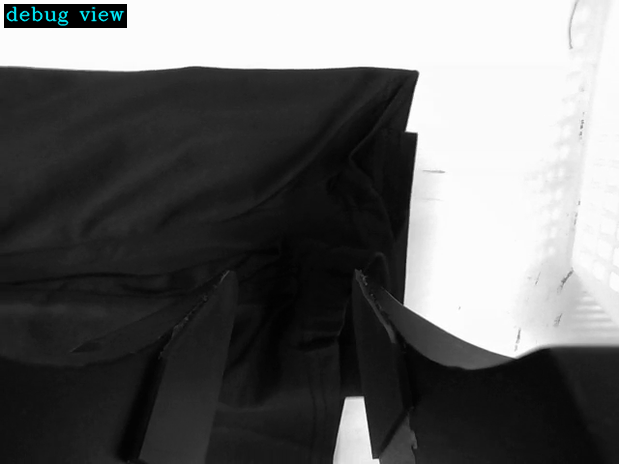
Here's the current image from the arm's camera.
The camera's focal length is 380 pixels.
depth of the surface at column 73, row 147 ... 7 in
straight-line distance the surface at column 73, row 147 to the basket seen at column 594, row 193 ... 10 in
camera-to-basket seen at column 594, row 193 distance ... 8 in
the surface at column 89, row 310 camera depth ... 8 in
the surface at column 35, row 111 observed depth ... 7 in
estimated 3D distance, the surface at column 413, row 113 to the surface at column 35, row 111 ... 7 in
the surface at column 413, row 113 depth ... 7 in
